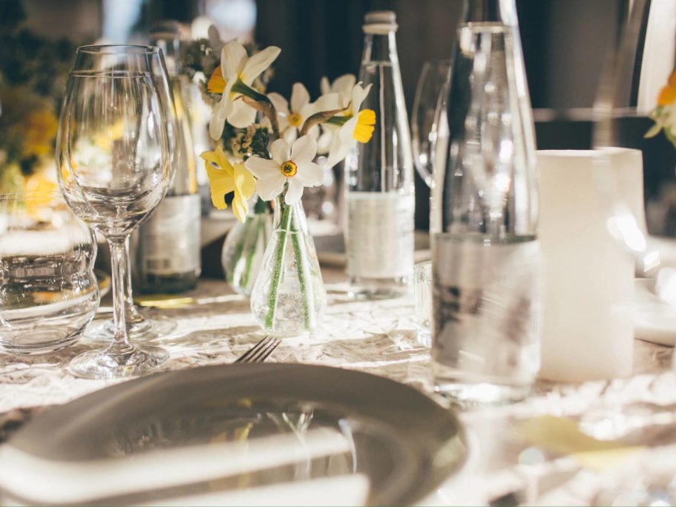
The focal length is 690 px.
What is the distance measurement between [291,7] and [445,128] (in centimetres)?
312

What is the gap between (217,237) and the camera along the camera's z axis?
1.08 metres

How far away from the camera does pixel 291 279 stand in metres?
0.74

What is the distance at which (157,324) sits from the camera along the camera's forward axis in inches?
32.1

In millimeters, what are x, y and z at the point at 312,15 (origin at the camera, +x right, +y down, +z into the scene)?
(-125, -1175, 3404)

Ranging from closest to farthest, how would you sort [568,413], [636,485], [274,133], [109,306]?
[636,485] < [568,413] < [274,133] < [109,306]

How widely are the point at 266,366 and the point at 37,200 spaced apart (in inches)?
12.2

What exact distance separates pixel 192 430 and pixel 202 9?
502 cm

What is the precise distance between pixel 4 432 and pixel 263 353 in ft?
0.81

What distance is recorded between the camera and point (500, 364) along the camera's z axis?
532mm

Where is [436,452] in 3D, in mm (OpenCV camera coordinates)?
(64, 129, 446)

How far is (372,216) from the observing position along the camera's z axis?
0.91 m

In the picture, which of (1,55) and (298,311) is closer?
(298,311)

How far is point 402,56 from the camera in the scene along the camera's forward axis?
2746 mm

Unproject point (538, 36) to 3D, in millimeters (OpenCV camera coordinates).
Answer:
(706, -763, 2423)

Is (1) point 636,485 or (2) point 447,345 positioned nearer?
(1) point 636,485

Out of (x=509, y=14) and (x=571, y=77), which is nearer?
(x=509, y=14)

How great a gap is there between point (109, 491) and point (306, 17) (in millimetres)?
3333

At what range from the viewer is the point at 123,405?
521mm

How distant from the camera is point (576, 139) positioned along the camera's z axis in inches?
75.6

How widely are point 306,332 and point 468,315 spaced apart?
0.27 meters

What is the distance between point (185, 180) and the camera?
100cm

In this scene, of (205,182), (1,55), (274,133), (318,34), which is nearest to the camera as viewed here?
(274,133)
